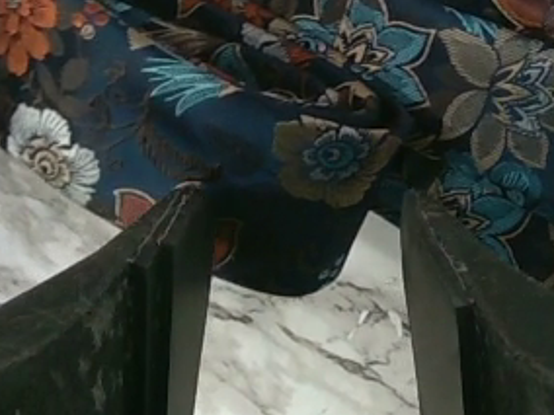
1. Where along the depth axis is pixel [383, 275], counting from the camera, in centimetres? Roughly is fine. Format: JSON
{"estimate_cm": 20}
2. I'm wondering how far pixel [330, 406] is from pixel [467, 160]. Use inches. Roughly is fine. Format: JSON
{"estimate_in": 4}
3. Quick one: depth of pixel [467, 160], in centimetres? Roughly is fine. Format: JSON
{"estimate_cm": 16}
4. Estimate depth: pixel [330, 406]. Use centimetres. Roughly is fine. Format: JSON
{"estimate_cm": 22}
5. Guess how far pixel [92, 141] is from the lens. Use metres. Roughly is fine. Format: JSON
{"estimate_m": 0.16}
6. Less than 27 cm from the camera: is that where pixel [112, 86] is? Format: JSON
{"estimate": true}
